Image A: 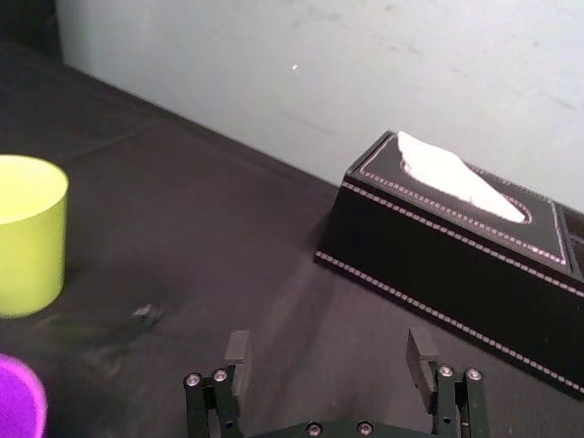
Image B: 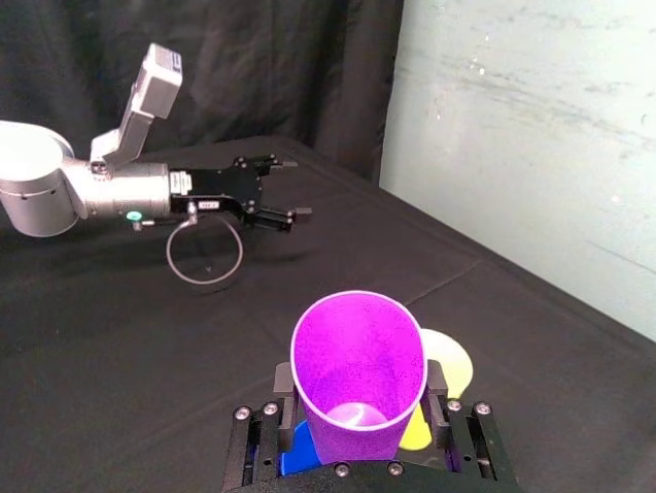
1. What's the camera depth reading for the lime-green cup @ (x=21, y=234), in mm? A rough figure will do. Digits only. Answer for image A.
201
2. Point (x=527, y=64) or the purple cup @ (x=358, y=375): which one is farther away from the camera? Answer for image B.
point (x=527, y=64)
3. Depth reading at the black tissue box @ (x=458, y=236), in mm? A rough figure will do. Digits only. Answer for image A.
274
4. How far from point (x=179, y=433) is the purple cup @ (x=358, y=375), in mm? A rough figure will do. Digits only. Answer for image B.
192
